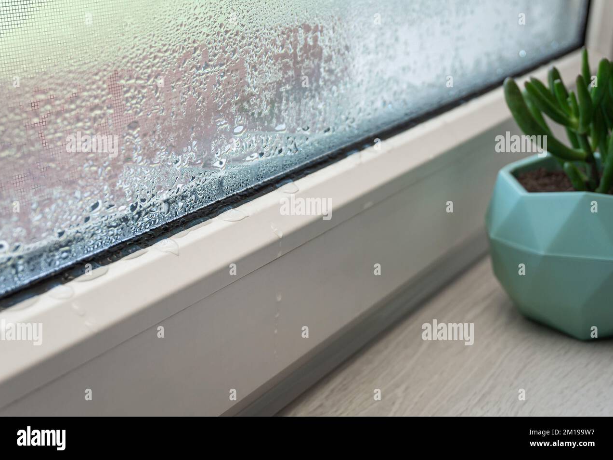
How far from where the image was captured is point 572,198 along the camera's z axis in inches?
17.5

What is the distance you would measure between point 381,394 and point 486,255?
26 cm

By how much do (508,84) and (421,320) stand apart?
0.21m

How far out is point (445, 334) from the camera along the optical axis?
529mm

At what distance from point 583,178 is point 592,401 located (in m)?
0.16

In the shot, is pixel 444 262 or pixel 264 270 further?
pixel 444 262

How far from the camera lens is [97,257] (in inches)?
13.0

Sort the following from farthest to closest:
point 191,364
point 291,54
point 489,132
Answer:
point 489,132 → point 291,54 → point 191,364

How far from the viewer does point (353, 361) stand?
0.50 m

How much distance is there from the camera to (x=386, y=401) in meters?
0.45

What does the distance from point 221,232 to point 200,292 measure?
41 millimetres

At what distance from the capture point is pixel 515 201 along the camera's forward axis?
18.8 inches

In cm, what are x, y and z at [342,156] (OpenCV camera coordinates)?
(3, -5, 47)

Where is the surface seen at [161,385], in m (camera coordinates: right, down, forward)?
(-0.08, 0.08, 0.34)

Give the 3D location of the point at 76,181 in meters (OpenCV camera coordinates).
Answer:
(-0.11, -0.02, 0.32)

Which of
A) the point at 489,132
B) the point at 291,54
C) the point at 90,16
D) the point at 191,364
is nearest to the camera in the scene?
the point at 90,16

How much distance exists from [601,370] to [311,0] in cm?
34

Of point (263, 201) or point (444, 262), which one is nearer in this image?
point (263, 201)

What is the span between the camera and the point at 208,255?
0.35m

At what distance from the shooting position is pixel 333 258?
1.45ft

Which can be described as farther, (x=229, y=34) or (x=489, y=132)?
(x=489, y=132)

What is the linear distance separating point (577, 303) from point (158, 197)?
308 millimetres

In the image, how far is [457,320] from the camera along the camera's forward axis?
1.79 ft
